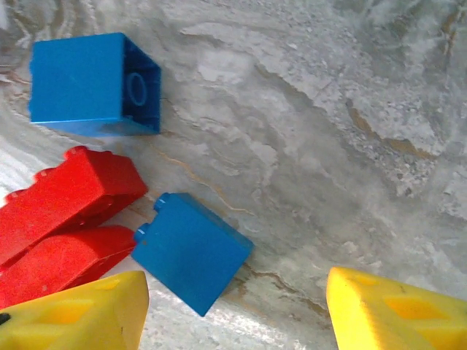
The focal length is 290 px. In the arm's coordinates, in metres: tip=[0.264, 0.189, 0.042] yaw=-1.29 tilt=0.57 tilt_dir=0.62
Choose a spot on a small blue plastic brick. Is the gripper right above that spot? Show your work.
Small blue plastic brick: pixel (188, 248)
Spot straight below the gripper: (250, 265)
Gap right in the image ≈ -0.021 m
Gap up in the image ≈ 0.009 m
Image right, in the arm's axes = (cos(yaw), sin(yaw)) = (cos(-1.29), sin(-1.29)) = (0.277, -0.961)
Image up, in the arm's axes = (-sin(yaw), cos(yaw)) = (0.961, 0.277)
Move = gap right × image right + gap up × image up = -0.021 × (0.277, -0.961) + 0.009 × (0.961, 0.277) = (0.003, 0.023) m
Target = tip + move = (0.264, 0.189) + (0.003, 0.023) = (0.267, 0.212) m
Distance to move = √(0.003² + 0.023²) = 0.023 m
Lined up (within 0.02 m)? 0.023 ≥ 0.02, so no
